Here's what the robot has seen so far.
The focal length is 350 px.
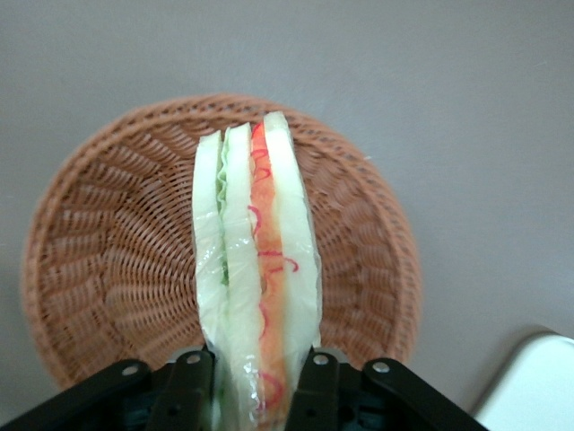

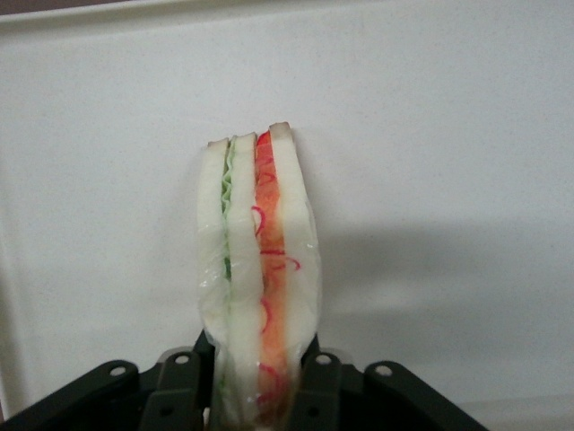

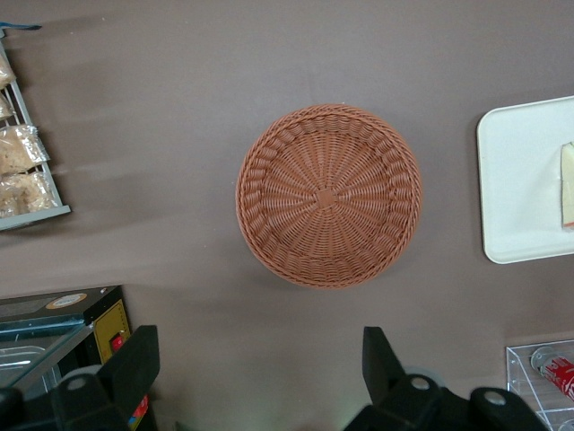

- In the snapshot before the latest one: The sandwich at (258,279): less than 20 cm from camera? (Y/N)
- Y
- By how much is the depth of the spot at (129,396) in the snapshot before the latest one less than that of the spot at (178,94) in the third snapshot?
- 47 cm
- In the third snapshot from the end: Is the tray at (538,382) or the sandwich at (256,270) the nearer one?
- the sandwich
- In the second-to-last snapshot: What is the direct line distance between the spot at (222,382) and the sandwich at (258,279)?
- 4 cm
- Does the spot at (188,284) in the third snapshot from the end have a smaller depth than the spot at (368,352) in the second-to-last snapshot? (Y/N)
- N
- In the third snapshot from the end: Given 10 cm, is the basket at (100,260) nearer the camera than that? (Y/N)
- N
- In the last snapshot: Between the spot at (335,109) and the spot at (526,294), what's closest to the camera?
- the spot at (335,109)
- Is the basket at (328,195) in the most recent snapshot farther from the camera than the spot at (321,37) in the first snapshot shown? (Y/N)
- Y
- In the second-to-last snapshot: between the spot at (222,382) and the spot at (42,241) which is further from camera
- the spot at (42,241)
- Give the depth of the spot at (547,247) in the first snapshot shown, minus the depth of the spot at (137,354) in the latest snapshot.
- 18 cm
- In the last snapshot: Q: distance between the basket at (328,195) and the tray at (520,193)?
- 33 cm
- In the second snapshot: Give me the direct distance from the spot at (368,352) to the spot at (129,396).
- 14 cm
